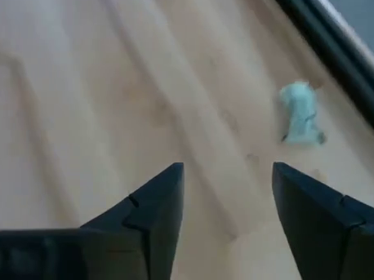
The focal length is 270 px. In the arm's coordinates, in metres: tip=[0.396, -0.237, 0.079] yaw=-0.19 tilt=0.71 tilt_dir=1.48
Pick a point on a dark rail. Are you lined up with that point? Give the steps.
Dark rail: at (357, 60)
Going straight down, the gripper lands at: (234, 198)
Offset right in the image ≈ 0.099 m
Offset up in the image ≈ 0.101 m
Image right, in the arm's axes = (cos(yaw), sin(yaw)) = (cos(-0.19), sin(-0.19)) = (0.982, -0.189)
Image up, in the arm's axes = (-sin(yaw), cos(yaw)) = (0.189, 0.982)
Move = offset right × image right + offset up × image up = 0.099 × (0.982, -0.189) + 0.101 × (0.189, 0.982) = (0.116, 0.080) m
Goal = tip + move = (0.396, -0.237) + (0.116, 0.080) = (0.512, -0.157) m
Length of the move = √(0.116² + 0.080²) = 0.141 m
Lined up (within 0.02 m)? 0.141 ≥ 0.02, so no
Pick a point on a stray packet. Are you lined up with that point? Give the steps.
Stray packet: at (302, 124)
Going straight down, the gripper lands at: (234, 198)
Offset right in the image ≈ 0.053 m
Offset up in the image ≈ 0.053 m
Image right, in the arm's axes = (cos(yaw), sin(yaw)) = (cos(-0.19), sin(-0.19)) = (0.982, -0.189)
Image up, in the arm's axes = (-sin(yaw), cos(yaw)) = (0.189, 0.982)
Move = offset right × image right + offset up × image up = 0.053 × (0.982, -0.189) + 0.053 × (0.189, 0.982) = (0.062, 0.042) m
Goal = tip + move = (0.396, -0.237) + (0.062, 0.042) = (0.458, -0.195) m
Length of the move = √(0.062² + 0.042²) = 0.075 m
Lined up (within 0.02 m)? 0.075 ≥ 0.02, so no
